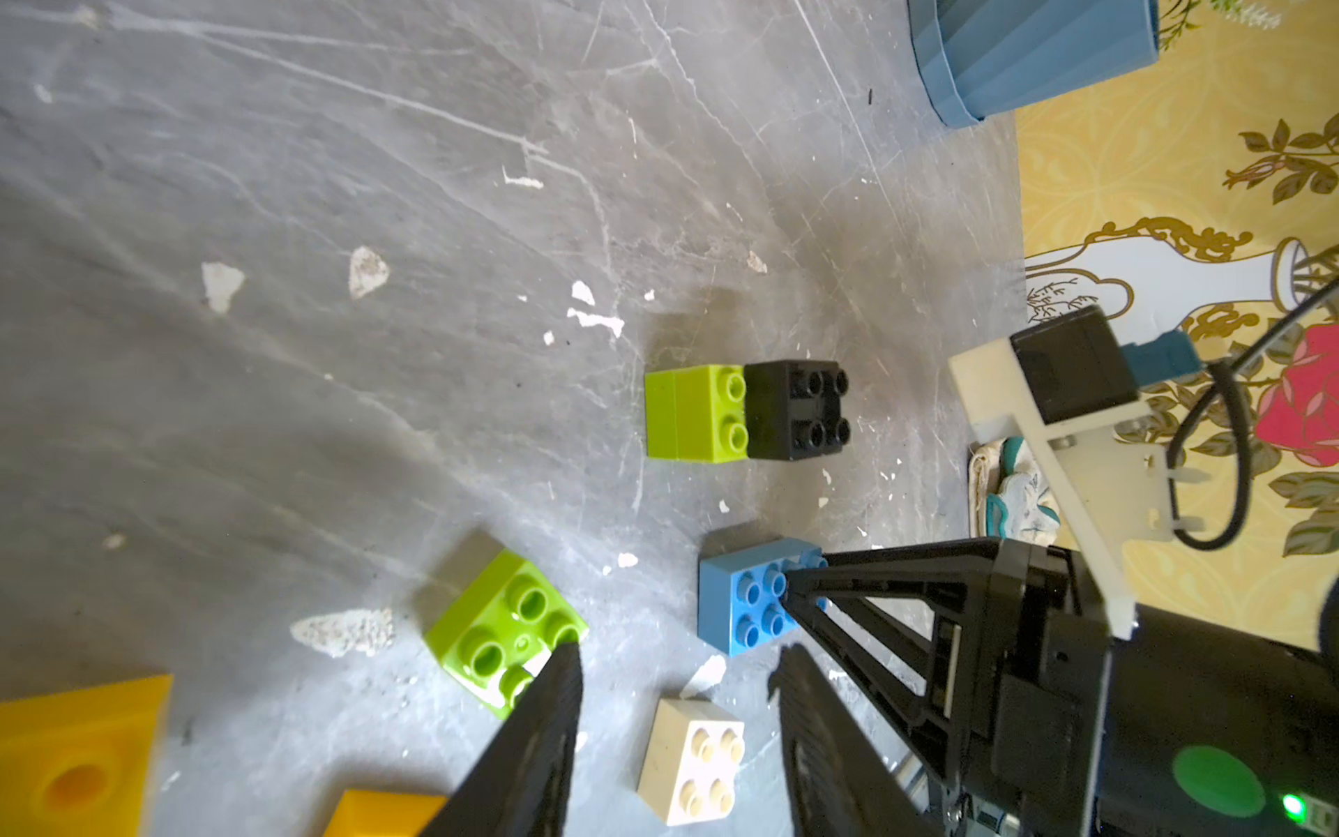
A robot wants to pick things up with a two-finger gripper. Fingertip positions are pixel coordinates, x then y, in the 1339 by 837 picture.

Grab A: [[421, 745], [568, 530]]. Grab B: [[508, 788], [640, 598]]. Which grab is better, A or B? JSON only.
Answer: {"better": "A", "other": "misses"}

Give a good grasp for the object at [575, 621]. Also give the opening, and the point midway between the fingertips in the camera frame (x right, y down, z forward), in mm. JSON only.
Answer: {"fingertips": [[428, 718], [564, 552]], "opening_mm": 54, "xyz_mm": [-51, 63, 141]}

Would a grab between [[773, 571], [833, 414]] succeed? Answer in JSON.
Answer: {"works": false, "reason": "misses"}

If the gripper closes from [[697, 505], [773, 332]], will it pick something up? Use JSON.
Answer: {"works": true}

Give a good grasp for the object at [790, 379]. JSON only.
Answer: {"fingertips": [[739, 335], [747, 488]]}

